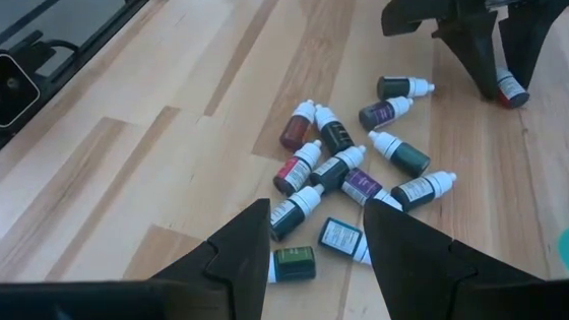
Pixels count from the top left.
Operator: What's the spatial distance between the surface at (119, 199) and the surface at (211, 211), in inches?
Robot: 2.6 inches
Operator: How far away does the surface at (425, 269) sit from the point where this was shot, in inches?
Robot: 2.7 inches
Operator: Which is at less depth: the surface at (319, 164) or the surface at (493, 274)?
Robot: the surface at (493, 274)
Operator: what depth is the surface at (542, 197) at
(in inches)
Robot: 9.4 inches
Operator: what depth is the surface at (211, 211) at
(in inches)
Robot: 8.9 inches
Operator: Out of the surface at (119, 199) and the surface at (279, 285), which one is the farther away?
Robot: the surface at (119, 199)
